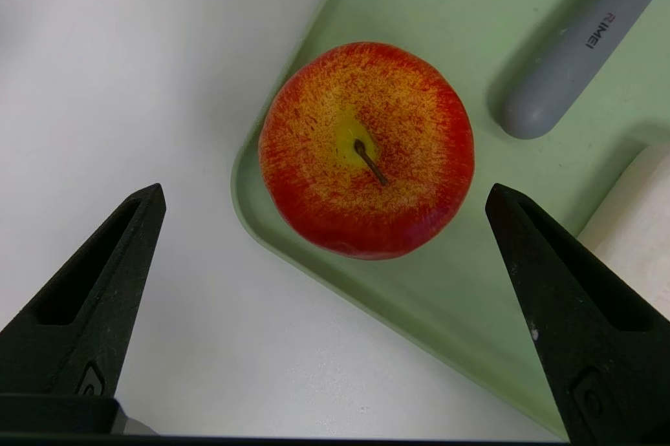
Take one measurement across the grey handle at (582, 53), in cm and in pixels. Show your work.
Physical span ≈ 2.2 cm
Edge pixels: (554, 31), (600, 68)
Span in pixels = √((600 - 554)² + (68 - 31)²) = 59 px
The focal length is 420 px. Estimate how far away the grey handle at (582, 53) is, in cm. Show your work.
Distance from the camera = focal length · physical span / span in pixels = 420 · 2.2 / 59 = 15.7 cm
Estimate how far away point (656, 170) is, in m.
0.155
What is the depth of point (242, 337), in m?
0.231
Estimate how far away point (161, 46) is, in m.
0.223
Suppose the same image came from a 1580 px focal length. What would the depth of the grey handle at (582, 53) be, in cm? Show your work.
Distance from the camera = focal length · physical span / span in pixels = 1580 · 2.2 / 59 = 58.9 cm
